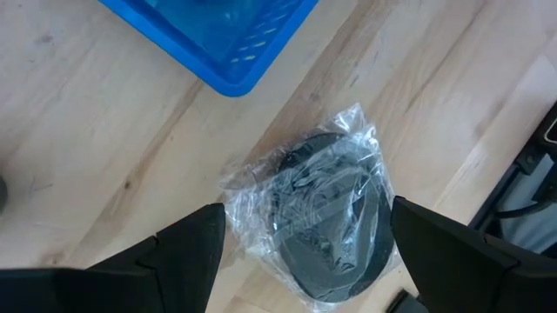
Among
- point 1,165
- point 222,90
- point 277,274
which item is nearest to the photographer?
point 222,90

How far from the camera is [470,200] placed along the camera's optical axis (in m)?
0.22

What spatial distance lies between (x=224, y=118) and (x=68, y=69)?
0.250 ft

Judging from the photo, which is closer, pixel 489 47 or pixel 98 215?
pixel 98 215

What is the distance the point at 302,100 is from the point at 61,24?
0.12 metres

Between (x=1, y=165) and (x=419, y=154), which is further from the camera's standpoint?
(x=419, y=154)

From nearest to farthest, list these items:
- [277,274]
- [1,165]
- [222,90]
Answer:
[222,90], [1,165], [277,274]

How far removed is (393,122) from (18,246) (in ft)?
0.73

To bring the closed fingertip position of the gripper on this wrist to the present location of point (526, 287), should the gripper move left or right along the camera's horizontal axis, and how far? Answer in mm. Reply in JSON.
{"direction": "right", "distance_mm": 37}

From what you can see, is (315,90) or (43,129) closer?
(43,129)

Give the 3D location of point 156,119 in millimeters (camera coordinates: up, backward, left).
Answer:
(21, -146, 65)

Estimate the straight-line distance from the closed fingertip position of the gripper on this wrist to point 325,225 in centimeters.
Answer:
7.3

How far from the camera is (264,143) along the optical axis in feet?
0.54

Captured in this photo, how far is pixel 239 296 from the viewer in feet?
0.59

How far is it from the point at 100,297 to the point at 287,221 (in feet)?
0.44

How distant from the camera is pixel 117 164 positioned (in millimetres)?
145

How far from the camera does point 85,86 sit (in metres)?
0.13

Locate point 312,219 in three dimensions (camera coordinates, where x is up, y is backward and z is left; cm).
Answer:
(-3.7, -17.4, -2.0)

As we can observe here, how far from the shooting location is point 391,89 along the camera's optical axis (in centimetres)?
18.4

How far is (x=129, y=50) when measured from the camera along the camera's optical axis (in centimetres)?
13.7

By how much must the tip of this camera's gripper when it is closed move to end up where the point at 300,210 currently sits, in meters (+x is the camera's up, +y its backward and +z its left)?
(-0.012, -0.063, -0.002)

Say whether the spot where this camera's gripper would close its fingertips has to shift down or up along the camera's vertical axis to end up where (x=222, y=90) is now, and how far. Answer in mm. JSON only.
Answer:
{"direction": "up", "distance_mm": 43}

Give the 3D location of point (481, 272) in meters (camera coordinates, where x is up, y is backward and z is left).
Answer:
(-0.026, -0.064, -0.046)

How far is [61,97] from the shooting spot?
13.2cm

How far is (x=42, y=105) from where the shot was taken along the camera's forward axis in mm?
131

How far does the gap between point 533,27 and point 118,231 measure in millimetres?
315

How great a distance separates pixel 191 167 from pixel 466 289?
0.434ft
